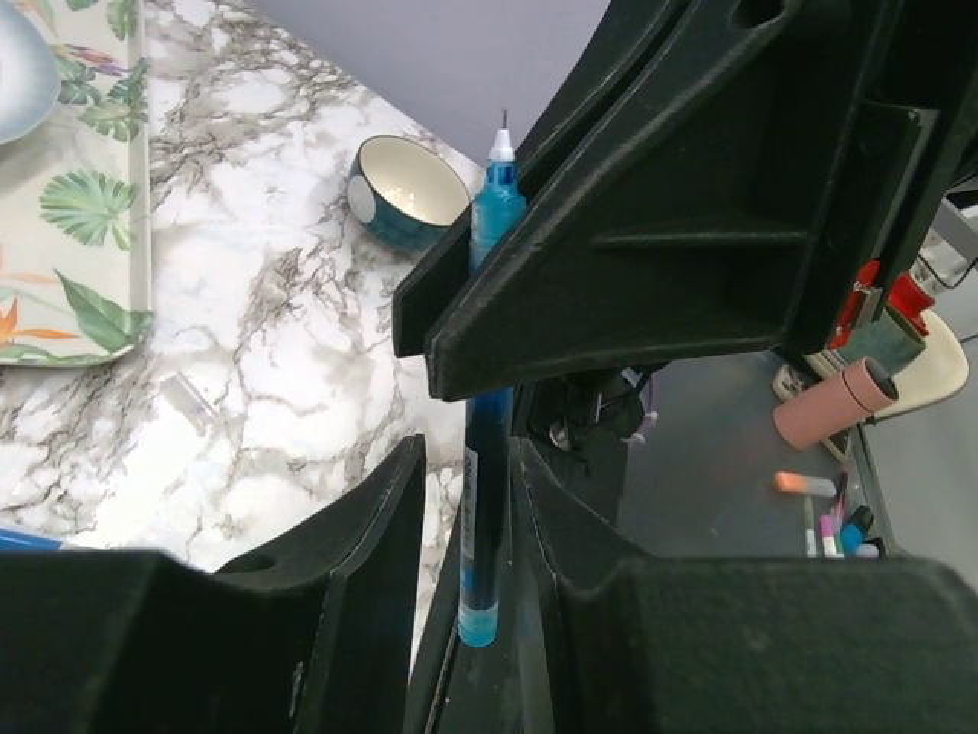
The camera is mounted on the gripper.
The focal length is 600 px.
**How far must the fingertips go to be at the blue pen at (x=497, y=205)? Round it. Tell me briefly.**
3 inches in a straight line.

**Where's the leaf-patterned tray at (x=77, y=279) relative to the claw, left or right? Tell me briefly.**
From what I can see, left.

**How far does the camera sit from the leaf-patterned tray at (x=77, y=279)? Round it. Answer in a sentence.**
Its depth is about 15 inches.

